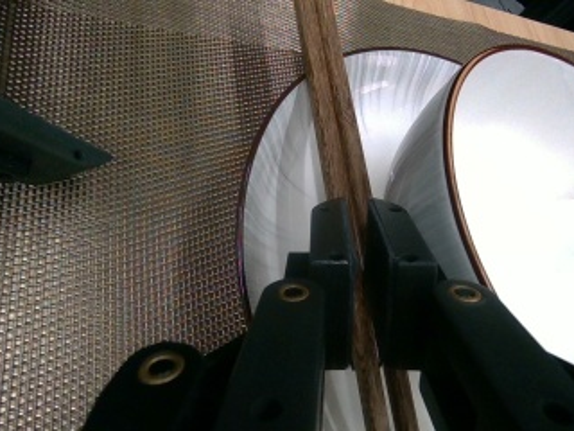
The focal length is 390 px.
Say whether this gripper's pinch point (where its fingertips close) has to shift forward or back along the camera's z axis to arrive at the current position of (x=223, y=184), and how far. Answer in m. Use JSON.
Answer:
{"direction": "forward", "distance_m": 0.037}

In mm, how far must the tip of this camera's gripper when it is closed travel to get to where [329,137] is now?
31

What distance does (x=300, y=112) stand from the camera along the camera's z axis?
4.94 inches

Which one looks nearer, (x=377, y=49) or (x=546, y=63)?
(x=546, y=63)

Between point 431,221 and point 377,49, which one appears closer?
point 431,221

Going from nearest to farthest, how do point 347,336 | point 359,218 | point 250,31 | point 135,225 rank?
point 347,336, point 359,218, point 135,225, point 250,31

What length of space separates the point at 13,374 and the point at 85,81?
3.83 inches

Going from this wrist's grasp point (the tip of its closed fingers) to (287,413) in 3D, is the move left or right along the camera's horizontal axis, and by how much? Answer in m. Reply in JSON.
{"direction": "left", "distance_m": 0.017}

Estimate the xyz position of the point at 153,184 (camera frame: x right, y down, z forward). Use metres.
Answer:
(-0.046, -0.011, 0.140)

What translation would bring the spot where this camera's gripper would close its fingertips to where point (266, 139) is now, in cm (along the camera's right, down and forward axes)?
(-2.4, -3.0, 1.2)

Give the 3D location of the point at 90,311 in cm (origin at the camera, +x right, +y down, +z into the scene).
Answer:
(-5.8, 2.8, 12.0)

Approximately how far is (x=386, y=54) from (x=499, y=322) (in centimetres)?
12.9

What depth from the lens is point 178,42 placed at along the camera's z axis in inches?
6.47

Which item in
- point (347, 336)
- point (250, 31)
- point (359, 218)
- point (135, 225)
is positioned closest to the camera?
point (347, 336)

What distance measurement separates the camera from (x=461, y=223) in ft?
0.265

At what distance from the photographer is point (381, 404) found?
86 mm

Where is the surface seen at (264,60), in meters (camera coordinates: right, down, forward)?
(-0.010, -0.070, 0.176)

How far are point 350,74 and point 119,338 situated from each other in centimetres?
12.3

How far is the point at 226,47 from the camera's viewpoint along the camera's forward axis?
171 mm

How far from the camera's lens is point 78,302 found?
12.0cm

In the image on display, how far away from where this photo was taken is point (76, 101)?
5.57 inches

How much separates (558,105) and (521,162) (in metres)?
0.023

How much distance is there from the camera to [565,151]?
0.129 metres

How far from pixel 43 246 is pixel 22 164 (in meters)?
0.029

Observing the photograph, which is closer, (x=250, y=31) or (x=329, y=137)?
(x=329, y=137)

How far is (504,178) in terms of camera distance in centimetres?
12.7
